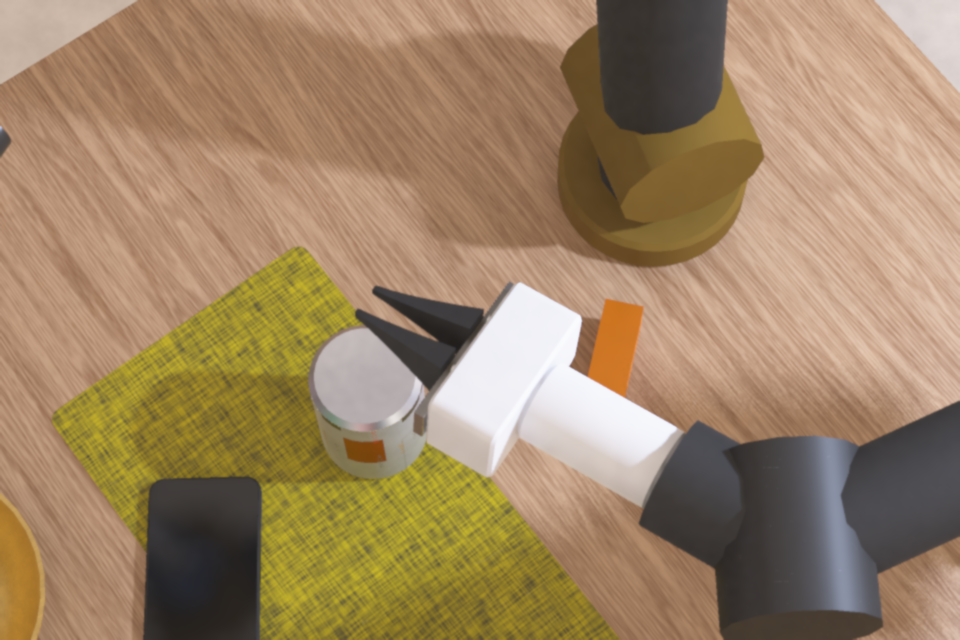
Query: Could you estimate how far the spot at (252, 556) is from the camera?
1. 1.39m
2. 2.56m
3. 0.41m
4. 0.75m
Result: 1. 1.39m
Query: What depth would a depth sensor at the camera report for the spot at (603, 211)?
1. 0.74m
2. 1.45m
Result: 2. 1.45m
Query: What's the camera's distance to the spot at (616, 586)?
1. 0.31m
2. 2.94m
3. 1.39m
4. 0.65m
Result: 3. 1.39m
Query: Estimate how far the can located at (365, 404) lies from the block located at (616, 345) in the physical scene.
1. 0.19m
2. 0.10m
Result: 1. 0.19m
